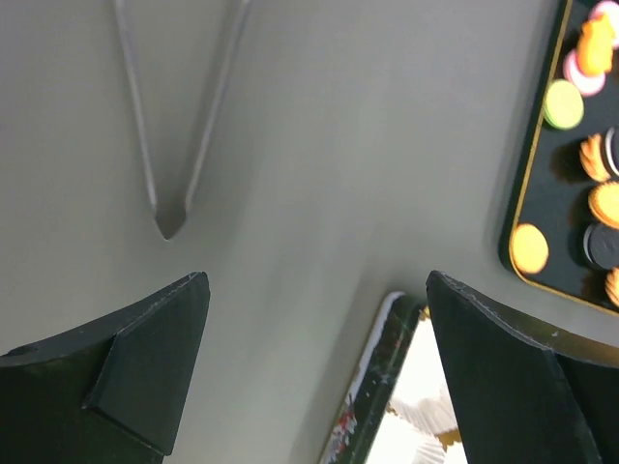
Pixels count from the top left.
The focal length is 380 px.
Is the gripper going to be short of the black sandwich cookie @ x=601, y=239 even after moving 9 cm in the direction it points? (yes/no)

yes

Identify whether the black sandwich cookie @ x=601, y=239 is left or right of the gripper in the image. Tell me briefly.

Relative to the gripper, the black sandwich cookie @ x=601, y=239 is on the right.

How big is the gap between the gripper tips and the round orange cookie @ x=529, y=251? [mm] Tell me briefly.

From the fingertips, the distance to the round orange cookie @ x=529, y=251 comes to 264 mm.

